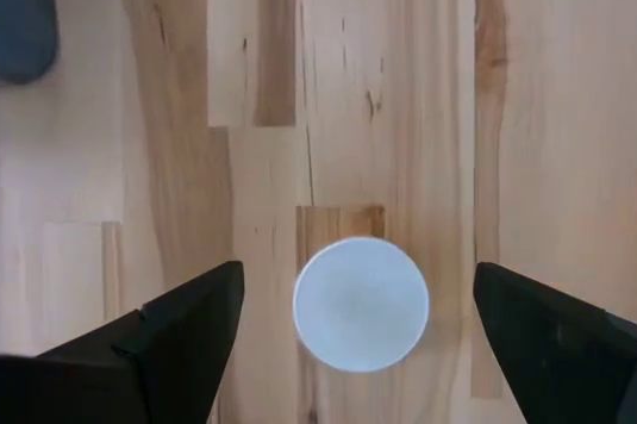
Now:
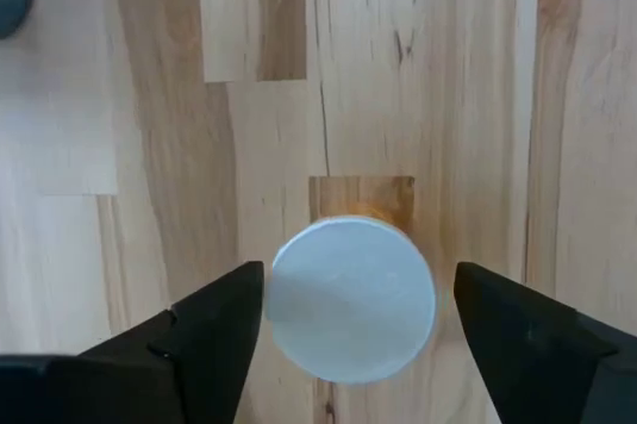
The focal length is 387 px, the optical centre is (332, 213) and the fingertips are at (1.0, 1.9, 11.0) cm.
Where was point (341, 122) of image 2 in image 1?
[324, 161]
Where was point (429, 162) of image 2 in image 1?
[396, 195]
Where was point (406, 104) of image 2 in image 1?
[376, 148]
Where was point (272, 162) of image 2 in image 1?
[264, 195]
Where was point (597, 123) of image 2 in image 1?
[523, 168]
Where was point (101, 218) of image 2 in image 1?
[105, 242]
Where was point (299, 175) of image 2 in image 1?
[288, 206]
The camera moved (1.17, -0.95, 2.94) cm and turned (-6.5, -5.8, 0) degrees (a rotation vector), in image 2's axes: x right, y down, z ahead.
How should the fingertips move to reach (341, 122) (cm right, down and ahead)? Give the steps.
Match in image 1: (324, 161)
Lens distortion: small
With the camera's turn undone = (324, 161) rotated by (6.5, 5.8, 0) degrees = (364, 115)
Parallax in x = 364 - 341 = 23 px
Pixels from centre = 364 - 332 = 32 px
Depth = (focal length * move right - pixels from centre * move ahead) / parallax = (387 * 1.17 - 32 * 2.94) / 23 = (452.79 - 94.08) / 23 = 358.71 / 23 = 15.6 cm
Right of the camera = (x - centre x) * depth / focal length = (341 - 332) * 15.6 / 387 = 0.4 cm
Down from the camera = (y - centre y) * depth / focal length = (122 - 213) * 15.6 / 387 = -3.7 cm
Offset = (right, down, depth) - fingertips = (0.4, -3.7, 15.6) - (1.0, 1.9, 11.0) = (-0.6, -5.6, 4.6) cm
Would closing now pinch that exact spot? no
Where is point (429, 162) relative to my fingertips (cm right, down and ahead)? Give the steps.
Match in image 1: (396, 195)
Lens distortion: small
With the camera's turn undone = (396, 195) rotated by (6.5, 5.8, 0) degrees = (438, 150)
Parallax in y = 150 - 162 = -12 px
Pixels from centre = 150 - 213 = -63 px
Depth = (focal length * move down - pixels from centre * move ahead) / parallax = (387 * (-0.95) - (-63) * 2.94) / (-12) = (-367.65 - (-185.22)) / (-12) = -182.43 / (-12) = 15.2 cm
Right of the camera = (x - centre x) * depth / focal length = (429 - 332) * 15.2 / 387 = 3.8 cm
Down from the camera = (y - centre y) * depth / focal length = (162 - 213) * 15.2 / 387 = -2.0 cm
Offset = (right, down, depth) - fingertips = (3.8, -2.0, 15.2) - (1.0, 1.9, 11.0) = (2.8, -3.9, 4.2) cm
Would closing now pinch that exact spot? no
